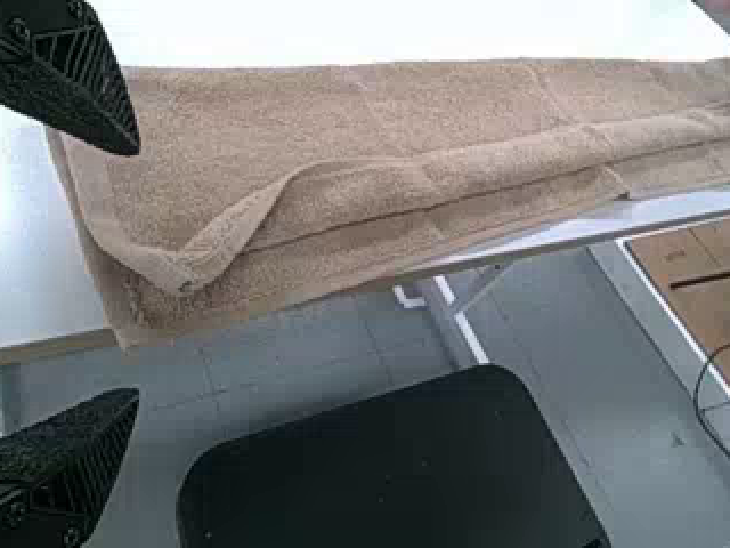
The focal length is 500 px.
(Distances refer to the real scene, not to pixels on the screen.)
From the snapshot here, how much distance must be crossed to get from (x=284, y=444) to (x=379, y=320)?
0.619 metres

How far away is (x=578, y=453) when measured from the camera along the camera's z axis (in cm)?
129.0

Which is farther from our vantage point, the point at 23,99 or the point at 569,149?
the point at 569,149

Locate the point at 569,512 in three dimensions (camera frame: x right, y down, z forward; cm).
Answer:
(30.9, 36.3, 77.1)

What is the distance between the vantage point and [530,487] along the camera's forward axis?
2.533ft

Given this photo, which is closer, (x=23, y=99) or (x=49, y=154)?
(x=23, y=99)

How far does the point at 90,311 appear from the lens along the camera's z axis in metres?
0.203

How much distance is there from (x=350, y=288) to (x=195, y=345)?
871mm

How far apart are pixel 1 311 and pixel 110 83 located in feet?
0.354

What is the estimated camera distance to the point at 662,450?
1392mm

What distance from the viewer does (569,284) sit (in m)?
1.625

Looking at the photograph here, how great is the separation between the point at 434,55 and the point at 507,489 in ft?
2.059

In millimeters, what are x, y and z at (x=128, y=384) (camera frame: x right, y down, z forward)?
(-473, 221, 954)

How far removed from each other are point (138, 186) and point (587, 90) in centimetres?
41.8

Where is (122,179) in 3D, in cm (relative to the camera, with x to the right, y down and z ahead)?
(-12.3, -4.8, 24.0)

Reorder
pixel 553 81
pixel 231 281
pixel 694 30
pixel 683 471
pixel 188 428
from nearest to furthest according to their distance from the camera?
pixel 231 281, pixel 553 81, pixel 694 30, pixel 188 428, pixel 683 471

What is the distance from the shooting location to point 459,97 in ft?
1.286

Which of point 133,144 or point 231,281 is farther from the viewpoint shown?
point 231,281

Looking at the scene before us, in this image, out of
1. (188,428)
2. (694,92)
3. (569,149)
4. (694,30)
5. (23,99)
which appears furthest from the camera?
(188,428)

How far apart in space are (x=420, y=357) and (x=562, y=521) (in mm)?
538

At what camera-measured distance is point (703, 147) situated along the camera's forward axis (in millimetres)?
522

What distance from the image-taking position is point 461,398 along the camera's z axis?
0.813m

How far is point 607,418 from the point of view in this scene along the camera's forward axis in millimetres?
1382
